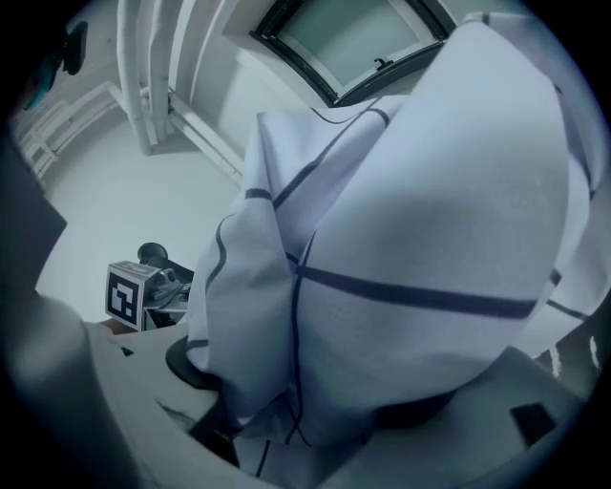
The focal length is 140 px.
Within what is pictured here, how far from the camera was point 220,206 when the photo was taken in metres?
1.27

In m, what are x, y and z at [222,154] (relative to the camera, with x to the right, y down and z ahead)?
(-0.648, -0.708, 0.937)

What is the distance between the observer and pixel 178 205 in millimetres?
1032

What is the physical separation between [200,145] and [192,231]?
2.484 ft

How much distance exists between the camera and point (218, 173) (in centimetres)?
126.7

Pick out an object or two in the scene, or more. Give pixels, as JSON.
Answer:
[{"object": "tablecloth", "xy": [402, 286]}]

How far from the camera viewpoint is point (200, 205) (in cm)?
116.3

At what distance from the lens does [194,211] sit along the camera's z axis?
1.12 m

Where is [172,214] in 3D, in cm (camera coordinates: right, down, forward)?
(-118.3, -26.4, 100.0)

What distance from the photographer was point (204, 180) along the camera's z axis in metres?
1.19

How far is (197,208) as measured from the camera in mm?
1141

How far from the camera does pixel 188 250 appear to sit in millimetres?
1071
